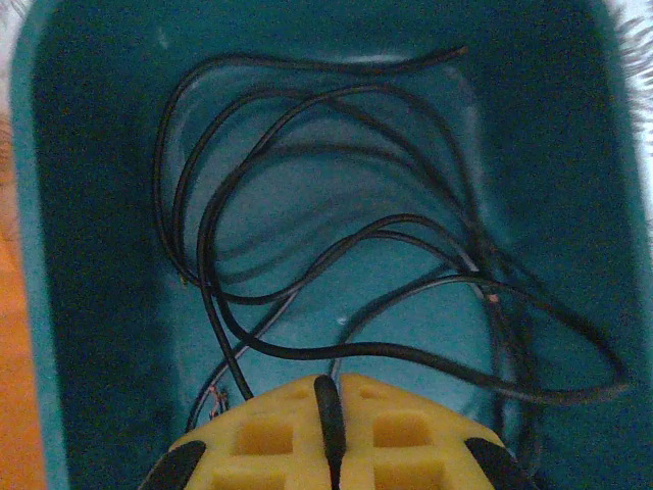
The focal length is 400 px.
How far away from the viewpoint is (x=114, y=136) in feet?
0.435

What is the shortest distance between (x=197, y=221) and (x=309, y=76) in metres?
0.075

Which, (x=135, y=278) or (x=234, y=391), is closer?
(x=135, y=278)

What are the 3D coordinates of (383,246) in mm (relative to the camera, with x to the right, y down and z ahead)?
(22, 1, 168)

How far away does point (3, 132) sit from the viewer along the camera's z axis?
0.523 feet

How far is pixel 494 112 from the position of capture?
15.8 centimetres

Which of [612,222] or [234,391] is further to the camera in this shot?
[234,391]

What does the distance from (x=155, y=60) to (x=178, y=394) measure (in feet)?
0.410

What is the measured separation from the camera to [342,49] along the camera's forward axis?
0.520 ft

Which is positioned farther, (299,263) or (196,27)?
(299,263)

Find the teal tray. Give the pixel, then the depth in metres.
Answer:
[92,255], 0.117 metres

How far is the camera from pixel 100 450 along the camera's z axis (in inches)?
4.31

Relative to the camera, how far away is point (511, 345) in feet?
0.537

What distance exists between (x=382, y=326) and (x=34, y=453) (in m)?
0.145

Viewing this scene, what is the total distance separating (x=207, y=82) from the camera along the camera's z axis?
160 millimetres

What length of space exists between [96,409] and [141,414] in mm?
27

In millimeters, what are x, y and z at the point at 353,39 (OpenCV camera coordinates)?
(9, -80, 155)

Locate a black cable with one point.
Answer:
(327,246)

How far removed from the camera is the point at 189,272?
0.159m
